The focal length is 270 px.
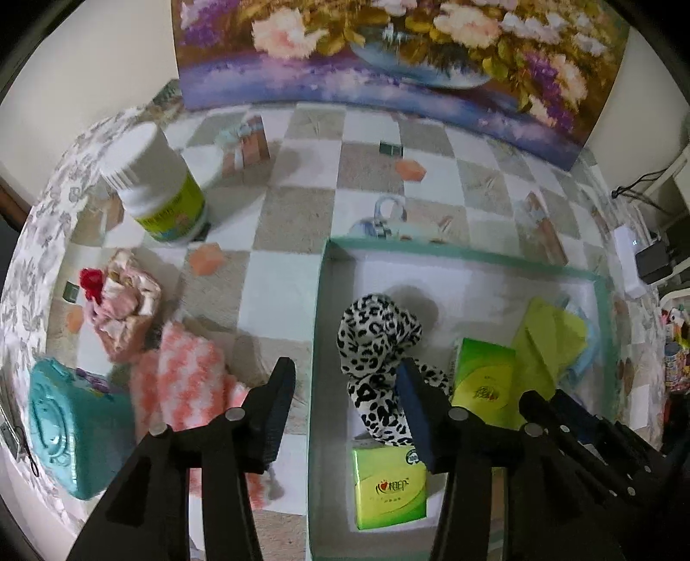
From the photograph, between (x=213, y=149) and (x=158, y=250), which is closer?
(x=158, y=250)

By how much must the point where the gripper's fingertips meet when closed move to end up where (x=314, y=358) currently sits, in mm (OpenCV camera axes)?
(-17, 3, 25)

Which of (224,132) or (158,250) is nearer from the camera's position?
(158,250)

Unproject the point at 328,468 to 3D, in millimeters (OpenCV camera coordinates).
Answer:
(-11, 117, 154)

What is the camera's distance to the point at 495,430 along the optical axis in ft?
0.222

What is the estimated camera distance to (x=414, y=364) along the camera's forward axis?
0.367 feet

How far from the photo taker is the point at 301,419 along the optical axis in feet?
0.543

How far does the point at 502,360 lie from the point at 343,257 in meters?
0.137

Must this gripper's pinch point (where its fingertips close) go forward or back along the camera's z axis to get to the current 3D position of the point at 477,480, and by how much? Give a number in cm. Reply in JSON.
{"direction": "back", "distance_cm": 8.2}

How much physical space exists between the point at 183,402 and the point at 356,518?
0.439 feet

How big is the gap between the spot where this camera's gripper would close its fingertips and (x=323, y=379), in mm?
48

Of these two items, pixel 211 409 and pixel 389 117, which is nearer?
pixel 211 409

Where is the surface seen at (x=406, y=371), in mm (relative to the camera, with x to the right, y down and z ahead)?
(27, 32, 107)

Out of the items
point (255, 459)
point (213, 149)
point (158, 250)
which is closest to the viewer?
point (255, 459)

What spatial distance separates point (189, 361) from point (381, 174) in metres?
0.221

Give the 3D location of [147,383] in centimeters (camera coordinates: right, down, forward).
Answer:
(-13.6, 6.0, 13.9)

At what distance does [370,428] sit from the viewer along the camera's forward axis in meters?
0.137

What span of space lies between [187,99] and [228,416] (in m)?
0.393

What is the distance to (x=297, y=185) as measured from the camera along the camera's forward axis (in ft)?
0.722

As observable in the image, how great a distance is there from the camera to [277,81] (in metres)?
0.236

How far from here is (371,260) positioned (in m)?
0.198

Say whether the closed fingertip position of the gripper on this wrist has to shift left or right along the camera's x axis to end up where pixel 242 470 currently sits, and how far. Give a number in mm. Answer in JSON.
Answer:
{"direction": "left", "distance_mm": 27}

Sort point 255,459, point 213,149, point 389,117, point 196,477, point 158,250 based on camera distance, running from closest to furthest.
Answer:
point 255,459, point 196,477, point 158,250, point 213,149, point 389,117

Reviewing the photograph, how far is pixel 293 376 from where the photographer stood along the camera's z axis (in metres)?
0.114

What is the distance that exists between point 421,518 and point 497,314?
16.7 centimetres

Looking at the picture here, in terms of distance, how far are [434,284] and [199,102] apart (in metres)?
0.372

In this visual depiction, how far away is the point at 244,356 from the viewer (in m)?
0.175
